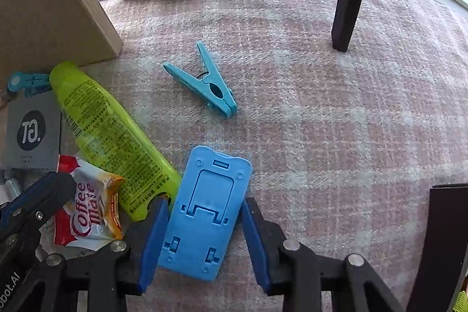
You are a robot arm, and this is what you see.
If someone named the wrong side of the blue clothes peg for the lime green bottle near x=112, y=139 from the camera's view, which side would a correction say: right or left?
left
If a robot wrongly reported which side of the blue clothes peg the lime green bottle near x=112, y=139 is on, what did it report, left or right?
right
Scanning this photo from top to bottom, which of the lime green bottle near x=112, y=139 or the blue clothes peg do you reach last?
the lime green bottle
